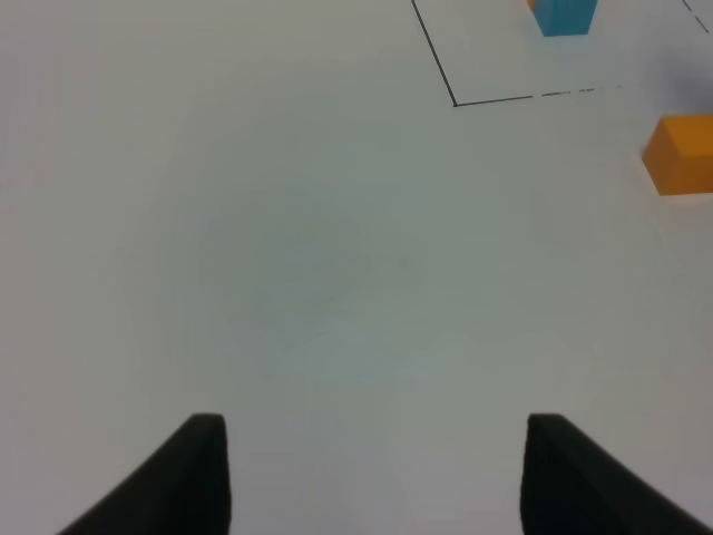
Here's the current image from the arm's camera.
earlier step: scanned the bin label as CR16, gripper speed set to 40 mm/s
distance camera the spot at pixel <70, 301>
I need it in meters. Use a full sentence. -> The picture puts the spot at pixel <70, 301> at a depth of 0.336 metres.
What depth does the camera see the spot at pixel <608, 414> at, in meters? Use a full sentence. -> From where the picture was taken, the spot at pixel <608, 414> is about 0.294 metres away.
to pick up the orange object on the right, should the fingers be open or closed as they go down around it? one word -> open
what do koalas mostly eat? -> koalas mostly eat eucalyptus leaves.
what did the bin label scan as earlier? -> the bin label scanned as CR16.
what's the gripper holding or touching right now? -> nothing
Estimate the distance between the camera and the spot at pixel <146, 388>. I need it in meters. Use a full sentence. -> As far as I can tell, the spot at pixel <146, 388> is 0.303 metres from the camera.
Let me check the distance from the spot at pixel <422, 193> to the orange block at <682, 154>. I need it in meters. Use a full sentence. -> distance from the spot at pixel <422, 193> to the orange block at <682, 154> is roughly 0.140 metres
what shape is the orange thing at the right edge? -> boxy, with flat sides
